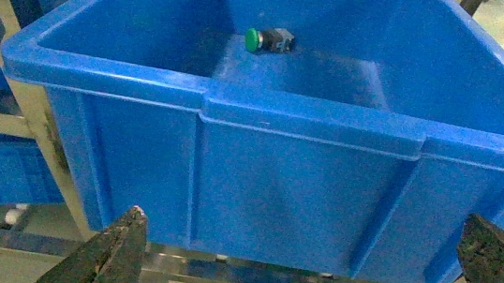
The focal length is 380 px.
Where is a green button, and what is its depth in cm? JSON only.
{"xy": [270, 39], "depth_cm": 61.4}
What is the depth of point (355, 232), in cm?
26.5
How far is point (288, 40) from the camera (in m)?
0.624
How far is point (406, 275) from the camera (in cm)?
29.5
